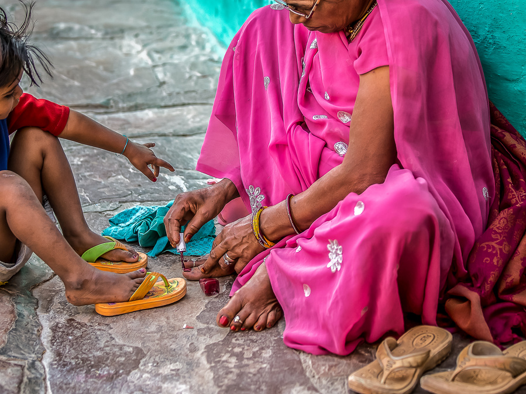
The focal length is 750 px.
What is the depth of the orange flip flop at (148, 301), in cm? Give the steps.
Edges: (95, 304), (185, 286)
Physical size ≈ 27.1 cm
Size in the image = √((185 − 95)² + (304 − 286)²) = 92 px
Depth = focal length × physical size / size in the image = 750 × 27.1 / 92 = 220.9 cm
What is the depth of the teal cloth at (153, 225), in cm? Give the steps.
Edges: (119, 212), (209, 252)
Physical size ≈ 33.9 cm
Size in the image = √((209 − 119)² + (252 − 212)²) = 98 px
Depth = focal length × physical size / size in the image = 750 × 33.9 / 98 = 259.4 cm
